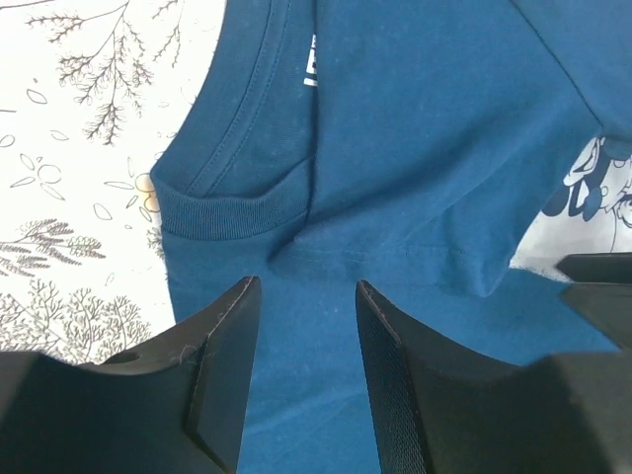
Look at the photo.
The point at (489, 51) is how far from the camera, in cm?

Close to 20.2cm.

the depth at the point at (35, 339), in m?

It's about 0.173m away.

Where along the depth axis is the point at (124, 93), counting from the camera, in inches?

Maybe 6.1in.

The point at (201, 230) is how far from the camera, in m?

Roughly 0.172m.

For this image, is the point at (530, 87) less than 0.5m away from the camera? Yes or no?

Yes

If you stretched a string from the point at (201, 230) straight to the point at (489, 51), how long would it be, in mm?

I get 174mm.

